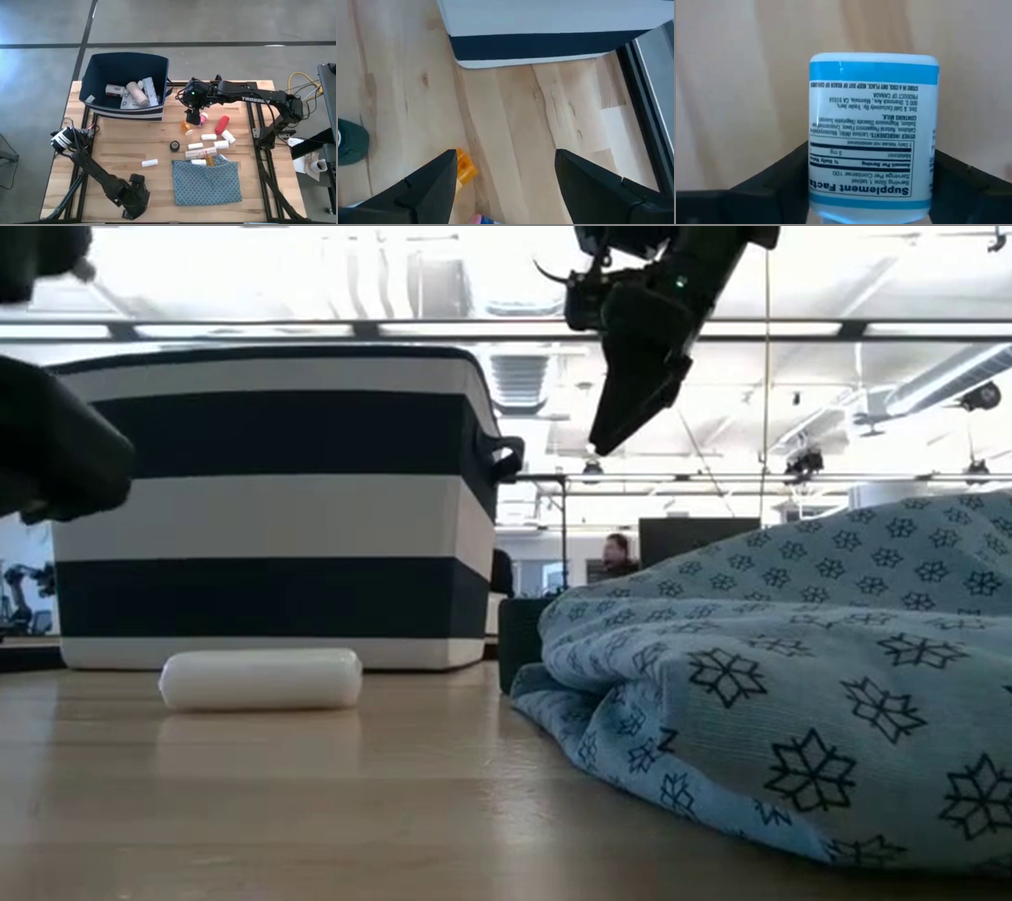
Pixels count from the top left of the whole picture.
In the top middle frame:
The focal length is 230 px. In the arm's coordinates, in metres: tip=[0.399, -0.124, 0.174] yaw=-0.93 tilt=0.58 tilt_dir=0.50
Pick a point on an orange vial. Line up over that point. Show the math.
Orange vial: at (465, 166)
Going straight down, the gripper lands at: (486, 170)
Error right in the image ≈ -0.026 m
Error up in the image ≈ 0.004 m
Image right, in the arm's axes = (cos(yaw), sin(yaw)) = (cos(-0.93), sin(-0.93)) = (0.598, -0.802)
Image up, in the arm's axes = (-sin(yaw), cos(yaw)) = (0.802, 0.598)
Move = error right × image right + error up × image up = -0.026 × (0.598, -0.802) + 0.004 × (0.802, 0.598) = (-0.012, 0.023) m
New position = tip + move = (0.399, -0.124) + (-0.012, 0.023) = (0.387, -0.101) m
Length of the move = √((-0.012)² + 0.023²) = 0.026 m
Already lined up (within 0.02 m)? 0.026 ≥ 0.02, so no
